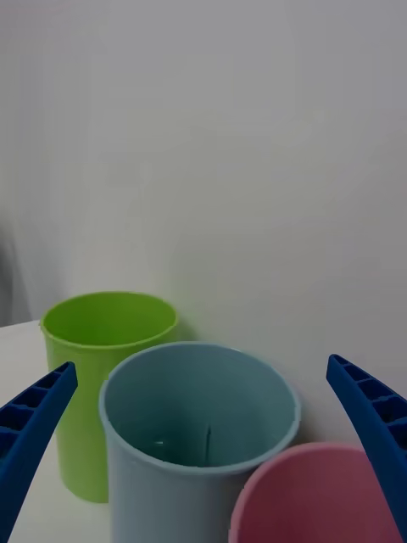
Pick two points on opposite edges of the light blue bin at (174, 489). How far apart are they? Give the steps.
Actual size ≈ 13.2 cm
Opposite edges: (107, 442), (291, 442)
Size in pixels = 291 - 107 = 184 px
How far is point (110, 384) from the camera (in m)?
0.287
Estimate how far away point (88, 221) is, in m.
0.670
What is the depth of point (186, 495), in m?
0.213
